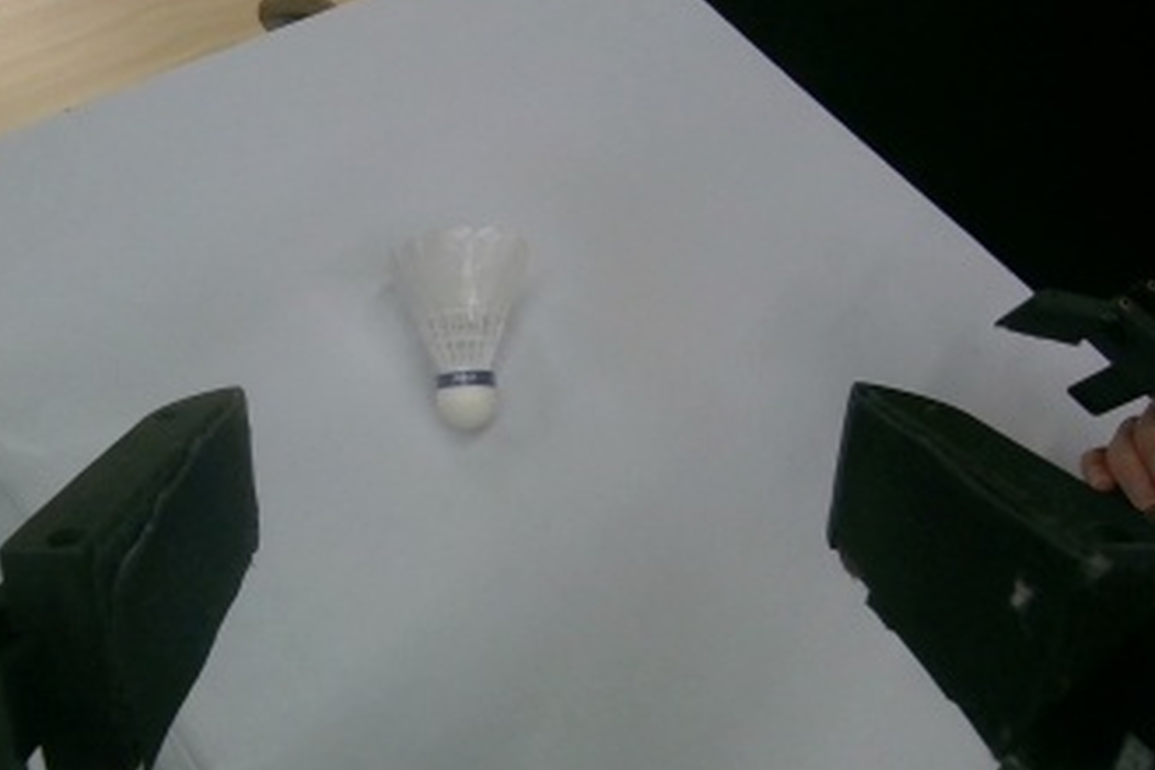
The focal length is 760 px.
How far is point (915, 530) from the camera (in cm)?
8.1
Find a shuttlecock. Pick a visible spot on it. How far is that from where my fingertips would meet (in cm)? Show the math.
Where the fingertips would meet: at (534, 432), depth ≈ 11.4 cm
Shuttlecock: at (463, 323), depth ≈ 31.7 cm
Ahead = object depth - fingertip depth = 31.7 - 11.4 = 20.3 cm
Right of the fingertips ≈ -1.2 cm
Down from the fingertips ≈ -3.2 cm
Total distance = √(ahead² + right² + down²) = √(20.3² + (-1.2)² + (-3.2)²) = 20.6 cm
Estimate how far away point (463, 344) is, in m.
0.32
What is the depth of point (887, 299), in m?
0.44
